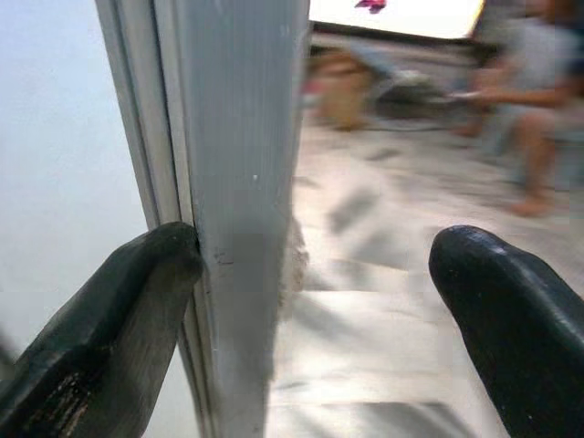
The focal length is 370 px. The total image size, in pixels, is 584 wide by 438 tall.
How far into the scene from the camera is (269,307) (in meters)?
0.115

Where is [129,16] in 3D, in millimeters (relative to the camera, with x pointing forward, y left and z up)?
(71, 32, 38)

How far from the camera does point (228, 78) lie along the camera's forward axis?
0.233 ft

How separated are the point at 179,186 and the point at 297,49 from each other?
0.044m

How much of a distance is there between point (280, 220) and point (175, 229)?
2.8 centimetres

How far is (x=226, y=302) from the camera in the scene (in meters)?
0.110

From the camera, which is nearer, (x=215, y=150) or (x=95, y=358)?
(x=95, y=358)

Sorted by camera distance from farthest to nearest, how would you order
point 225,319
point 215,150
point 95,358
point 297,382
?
point 297,382 > point 225,319 > point 215,150 > point 95,358

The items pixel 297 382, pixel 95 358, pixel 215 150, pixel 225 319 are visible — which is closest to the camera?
pixel 95 358

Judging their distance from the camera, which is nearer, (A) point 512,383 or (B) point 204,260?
(A) point 512,383

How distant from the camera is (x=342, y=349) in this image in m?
0.933

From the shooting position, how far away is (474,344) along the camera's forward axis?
0.268 ft

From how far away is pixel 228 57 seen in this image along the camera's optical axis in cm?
6.8

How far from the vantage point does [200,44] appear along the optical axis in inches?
2.57

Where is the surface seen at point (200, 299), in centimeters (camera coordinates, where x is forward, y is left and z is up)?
(10.9, 2.8, -2.4)

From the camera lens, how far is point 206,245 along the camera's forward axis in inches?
3.77

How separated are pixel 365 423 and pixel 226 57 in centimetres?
92.2

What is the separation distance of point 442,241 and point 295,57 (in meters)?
0.059

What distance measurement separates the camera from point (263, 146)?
8.1cm

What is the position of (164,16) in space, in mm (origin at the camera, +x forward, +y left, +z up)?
(65, 23, 35)

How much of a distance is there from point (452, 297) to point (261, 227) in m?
0.050

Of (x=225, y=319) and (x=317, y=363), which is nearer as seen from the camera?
(x=225, y=319)
